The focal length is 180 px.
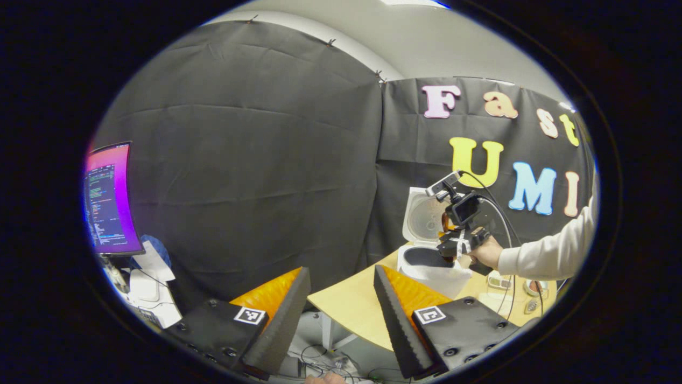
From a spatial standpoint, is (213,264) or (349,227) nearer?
(213,264)

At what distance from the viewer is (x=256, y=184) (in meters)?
0.66

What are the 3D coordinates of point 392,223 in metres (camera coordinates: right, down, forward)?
(0.385, 0.267, 1.217)

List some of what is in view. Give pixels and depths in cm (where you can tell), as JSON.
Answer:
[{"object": "black cloth wall", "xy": [254, 149], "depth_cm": 61.9}, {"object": "lit monitor", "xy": [110, 199]}, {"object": "pale wooden table", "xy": [351, 306], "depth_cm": 46.3}]

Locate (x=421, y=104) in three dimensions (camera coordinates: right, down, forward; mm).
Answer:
(611, -760, 1051)

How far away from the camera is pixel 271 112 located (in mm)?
627

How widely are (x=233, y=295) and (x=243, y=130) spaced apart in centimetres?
89.6

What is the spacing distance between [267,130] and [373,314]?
2.922 ft

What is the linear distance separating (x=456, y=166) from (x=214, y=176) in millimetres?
1259

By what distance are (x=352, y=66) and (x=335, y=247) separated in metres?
1.49

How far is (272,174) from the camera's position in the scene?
0.70 metres

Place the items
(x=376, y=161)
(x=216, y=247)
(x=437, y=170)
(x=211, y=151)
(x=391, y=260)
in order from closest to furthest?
(x=211, y=151)
(x=216, y=247)
(x=391, y=260)
(x=437, y=170)
(x=376, y=161)

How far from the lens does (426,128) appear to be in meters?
1.03

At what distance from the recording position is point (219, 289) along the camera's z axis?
0.54 meters

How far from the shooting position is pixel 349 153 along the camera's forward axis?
1048mm

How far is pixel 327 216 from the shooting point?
1.00 metres

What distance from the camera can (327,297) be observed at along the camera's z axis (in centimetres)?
50.8

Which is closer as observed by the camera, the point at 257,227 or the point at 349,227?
the point at 257,227
